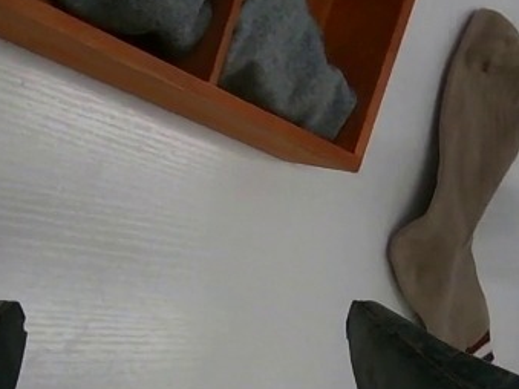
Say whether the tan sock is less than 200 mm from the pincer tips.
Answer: No
